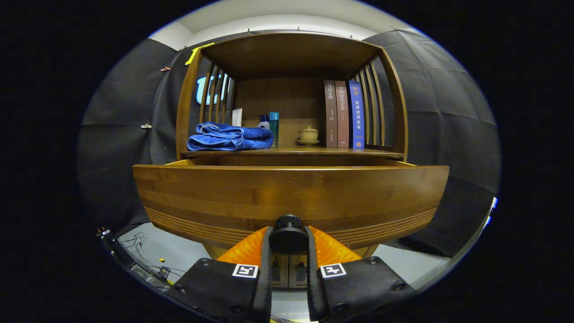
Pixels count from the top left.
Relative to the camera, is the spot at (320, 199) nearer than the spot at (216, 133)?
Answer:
Yes
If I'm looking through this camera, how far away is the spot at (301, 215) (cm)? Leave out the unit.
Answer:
13.5
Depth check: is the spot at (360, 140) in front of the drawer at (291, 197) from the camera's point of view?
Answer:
No
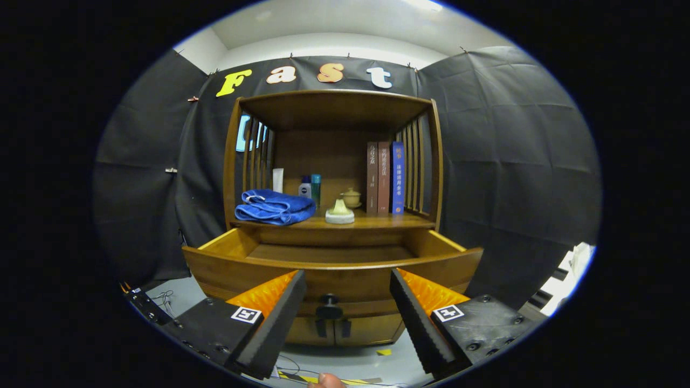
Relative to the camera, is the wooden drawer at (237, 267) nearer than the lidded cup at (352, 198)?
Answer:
Yes
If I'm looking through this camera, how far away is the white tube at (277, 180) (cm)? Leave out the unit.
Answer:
62.6
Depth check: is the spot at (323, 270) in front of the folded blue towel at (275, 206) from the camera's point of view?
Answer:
Yes
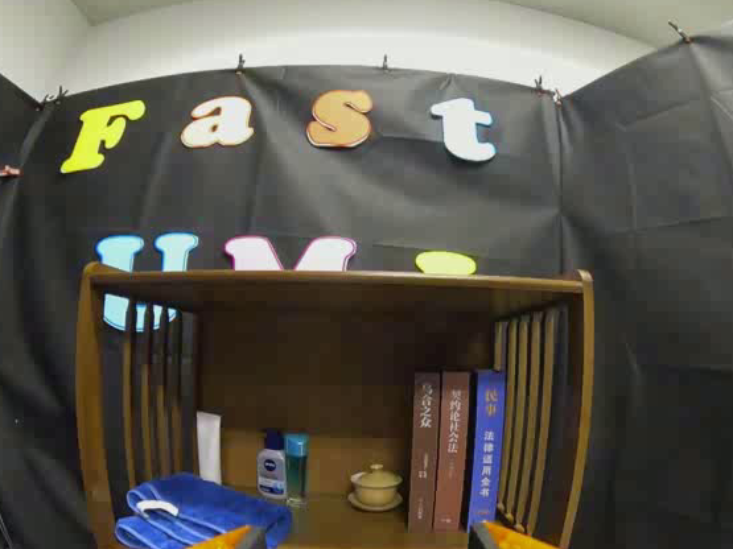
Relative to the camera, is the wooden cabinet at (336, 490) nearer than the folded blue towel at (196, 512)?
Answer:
No
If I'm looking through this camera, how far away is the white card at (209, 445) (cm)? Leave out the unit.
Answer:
61.8
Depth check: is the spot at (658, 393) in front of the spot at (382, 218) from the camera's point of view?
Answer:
Yes
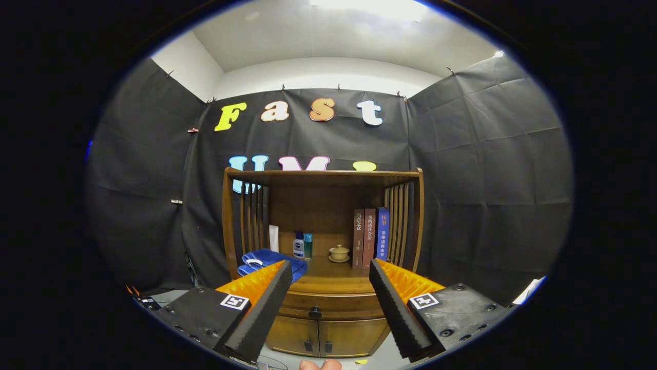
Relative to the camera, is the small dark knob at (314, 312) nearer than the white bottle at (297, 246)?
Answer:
Yes
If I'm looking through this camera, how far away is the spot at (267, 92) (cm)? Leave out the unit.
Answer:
117.6
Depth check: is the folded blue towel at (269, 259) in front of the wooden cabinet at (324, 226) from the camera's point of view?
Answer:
Yes
